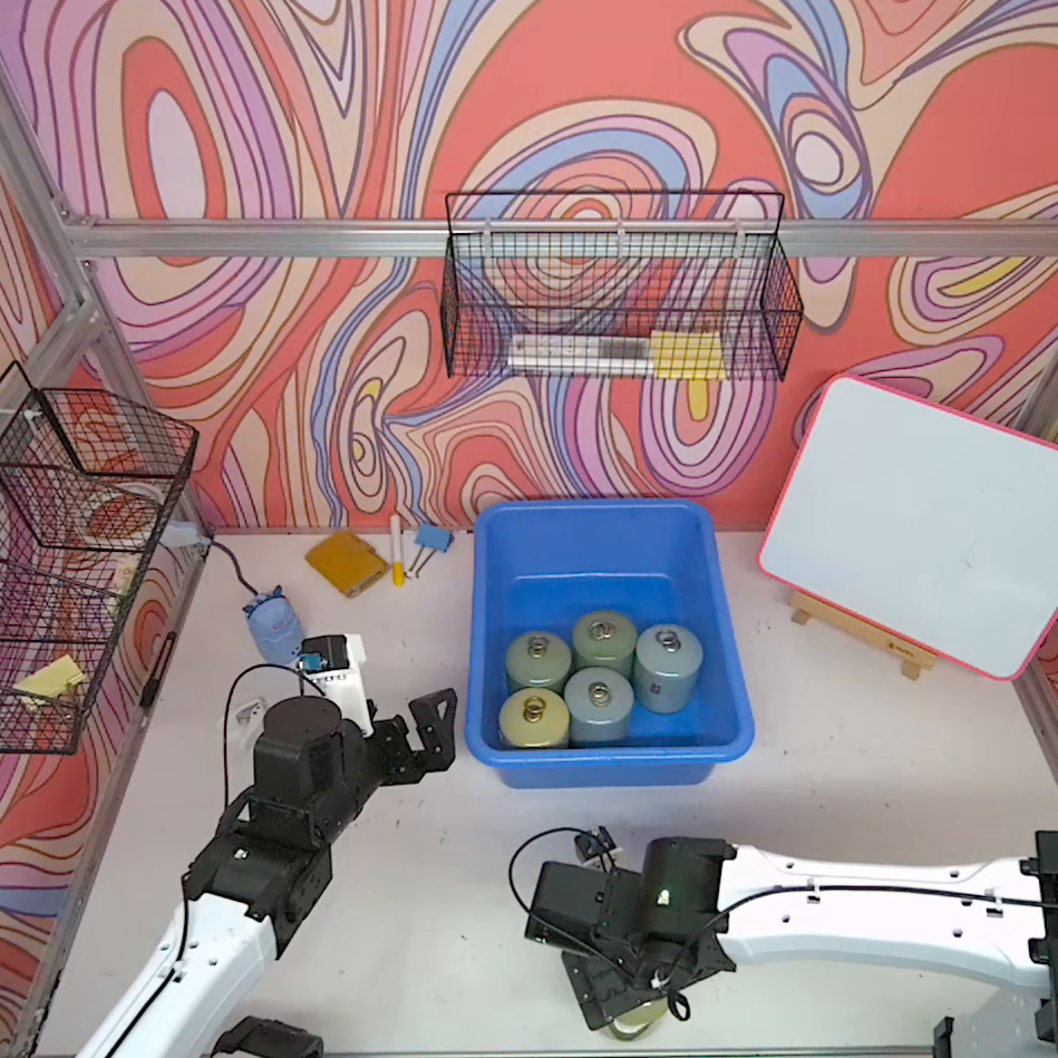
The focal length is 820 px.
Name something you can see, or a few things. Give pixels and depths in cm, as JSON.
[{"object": "blue-grey tea canister", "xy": [599, 701], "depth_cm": 92.7}, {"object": "pink framed whiteboard", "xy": [964, 559], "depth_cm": 97.4}, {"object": "small blue clip", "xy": [430, 537], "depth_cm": 121.4}, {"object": "wooden whiteboard stand", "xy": [805, 609], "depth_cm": 108.0}, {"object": "blue plastic basket", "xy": [536, 566], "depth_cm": 114.8}, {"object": "yellow sticky note pad", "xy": [350, 565], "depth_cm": 117.5}]
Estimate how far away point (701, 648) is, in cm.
98.4
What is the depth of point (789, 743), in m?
1.002
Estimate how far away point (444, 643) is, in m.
1.085
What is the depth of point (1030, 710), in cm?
104.5
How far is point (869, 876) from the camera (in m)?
0.471
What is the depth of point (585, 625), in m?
0.994
